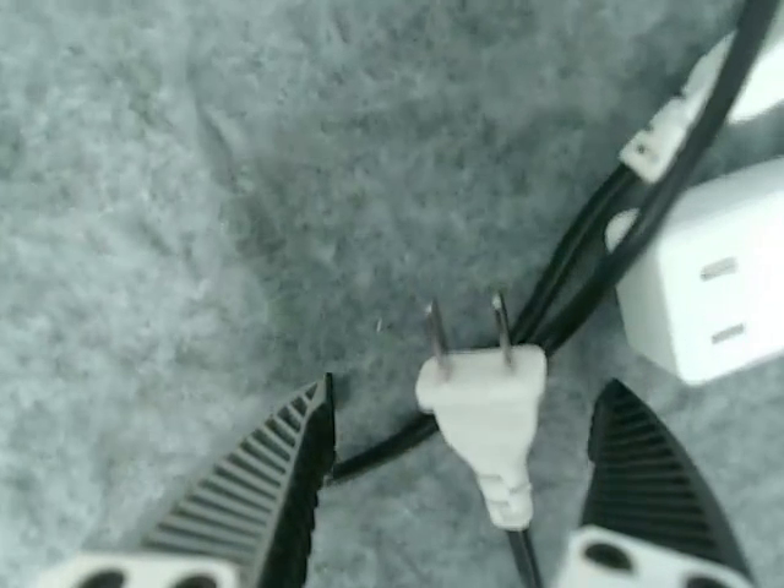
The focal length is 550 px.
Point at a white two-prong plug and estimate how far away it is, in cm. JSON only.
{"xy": [483, 395], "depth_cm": 10.6}
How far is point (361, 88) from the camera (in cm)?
10.5
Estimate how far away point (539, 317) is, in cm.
11.6
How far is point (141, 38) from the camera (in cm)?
10.1
